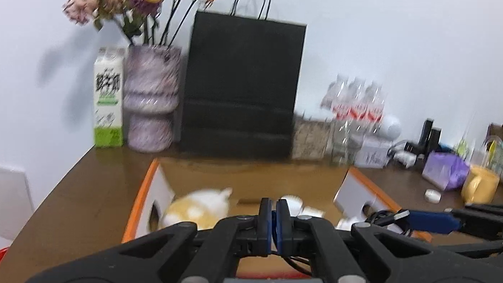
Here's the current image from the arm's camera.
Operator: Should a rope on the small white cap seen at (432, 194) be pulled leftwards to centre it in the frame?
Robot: yes
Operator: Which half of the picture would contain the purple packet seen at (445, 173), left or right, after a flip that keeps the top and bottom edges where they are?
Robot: left
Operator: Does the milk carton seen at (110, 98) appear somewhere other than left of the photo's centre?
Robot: no
